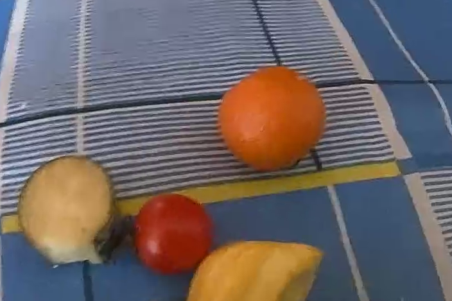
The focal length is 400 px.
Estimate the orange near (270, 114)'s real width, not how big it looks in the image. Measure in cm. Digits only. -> 3.7
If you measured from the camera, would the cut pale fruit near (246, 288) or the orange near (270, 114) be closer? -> cut pale fruit
